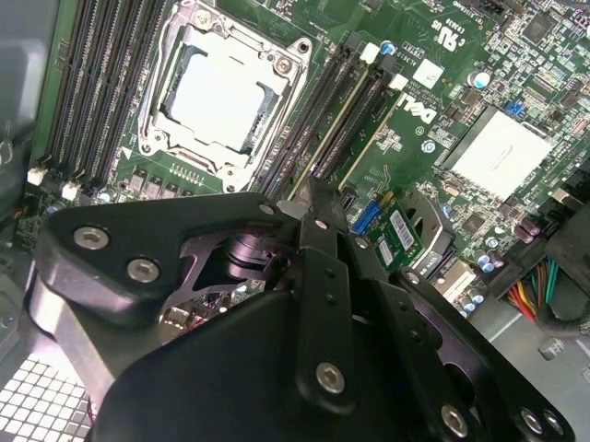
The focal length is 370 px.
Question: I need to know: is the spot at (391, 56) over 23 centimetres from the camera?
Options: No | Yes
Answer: No

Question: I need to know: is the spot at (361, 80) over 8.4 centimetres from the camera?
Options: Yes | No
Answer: Yes

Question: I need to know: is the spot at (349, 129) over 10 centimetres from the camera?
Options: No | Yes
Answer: Yes

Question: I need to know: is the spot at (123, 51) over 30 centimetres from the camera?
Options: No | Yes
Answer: No

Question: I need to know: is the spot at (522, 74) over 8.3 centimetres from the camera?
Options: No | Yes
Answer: Yes

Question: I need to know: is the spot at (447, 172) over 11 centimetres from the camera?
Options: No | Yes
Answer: Yes

